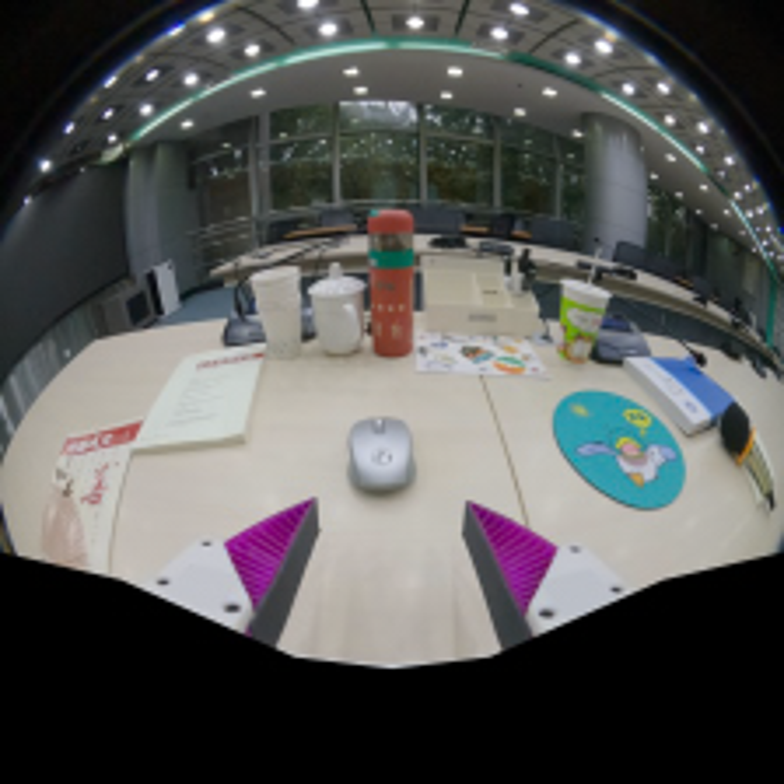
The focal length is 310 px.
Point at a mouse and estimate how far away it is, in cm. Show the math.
Position in the image: (379, 446)
Edges: (353, 457), (412, 451)
Size in pixels = √((412 - 353)² + (457 - 451)²) = 59 px
Actual size ≈ 5.3 cm
Distance from the camera = focal length · actual size / size in pixels = 310 · 5.3 / 59 = 27.8 cm
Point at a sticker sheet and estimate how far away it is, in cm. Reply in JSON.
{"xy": [435, 351], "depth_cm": 49.7}
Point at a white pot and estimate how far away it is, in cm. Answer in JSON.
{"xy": [337, 299], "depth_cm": 41.9}
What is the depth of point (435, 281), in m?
0.581
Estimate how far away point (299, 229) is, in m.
3.921
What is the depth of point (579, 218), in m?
4.332
